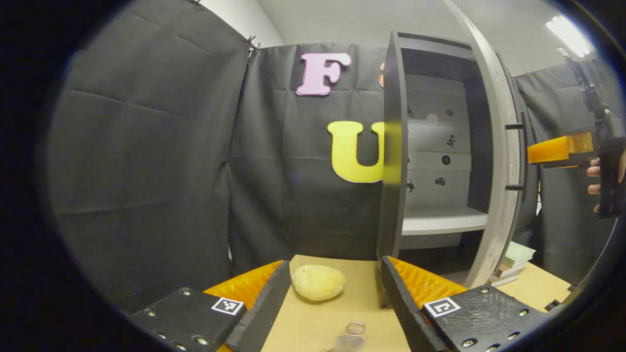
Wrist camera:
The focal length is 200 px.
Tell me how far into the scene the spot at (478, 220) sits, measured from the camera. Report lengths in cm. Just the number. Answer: 43.4
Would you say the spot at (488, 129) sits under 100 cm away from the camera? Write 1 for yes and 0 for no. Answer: 1
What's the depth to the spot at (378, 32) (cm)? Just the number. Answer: 178.1
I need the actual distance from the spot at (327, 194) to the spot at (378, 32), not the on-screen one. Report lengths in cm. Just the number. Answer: 248.1
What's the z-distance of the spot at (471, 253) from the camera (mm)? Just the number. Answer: 524
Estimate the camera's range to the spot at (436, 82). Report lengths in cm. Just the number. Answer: 64.4
